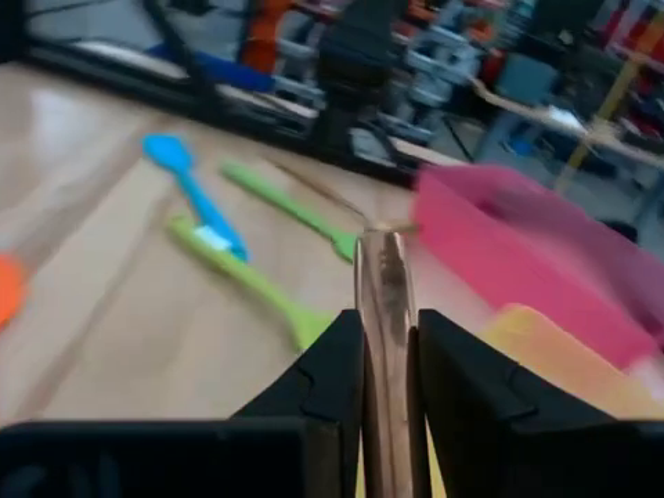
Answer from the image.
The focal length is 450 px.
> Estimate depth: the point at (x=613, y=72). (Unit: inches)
About 92.5 inches.
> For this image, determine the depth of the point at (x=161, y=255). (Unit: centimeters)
About 32.1 centimeters.
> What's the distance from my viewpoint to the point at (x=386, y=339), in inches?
About 3.3 inches.
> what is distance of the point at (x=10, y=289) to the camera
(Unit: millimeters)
About 252 millimeters.
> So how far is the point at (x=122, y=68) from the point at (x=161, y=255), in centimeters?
About 33.1 centimeters.
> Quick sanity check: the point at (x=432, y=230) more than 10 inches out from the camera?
Yep.
